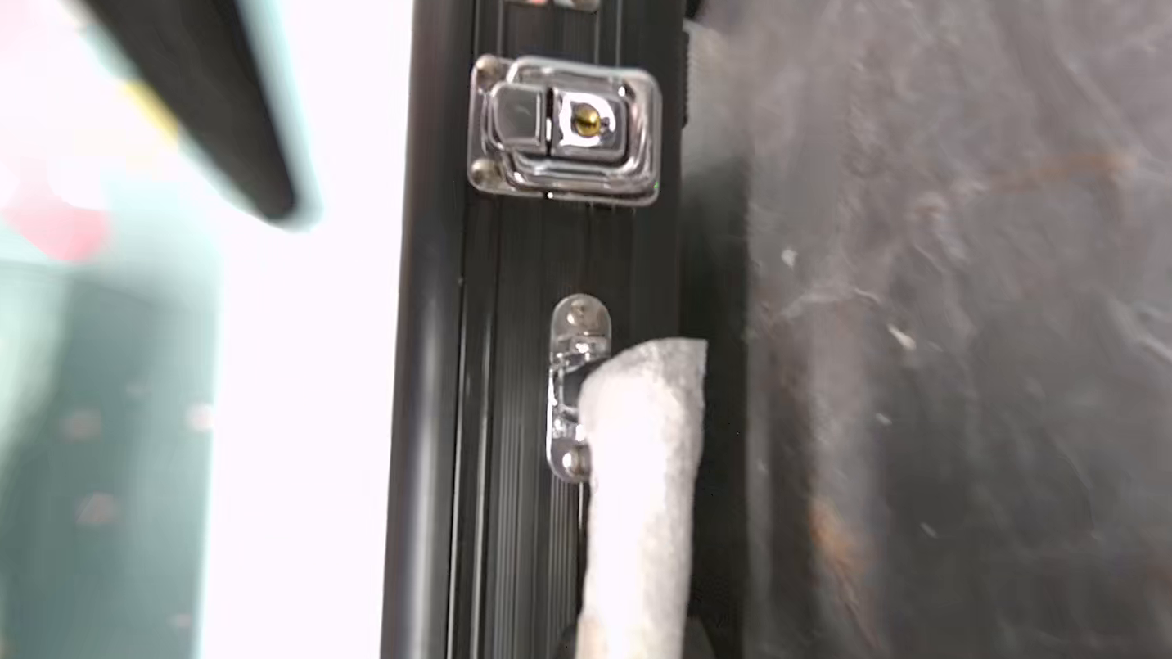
object length the chrome latch at 566,121: 1.6 in.
the chrome latch at 566,121 measured width: 1.0 in.
sensor-to-larger black ribbed case at 484,561 distance: 4.2 in.
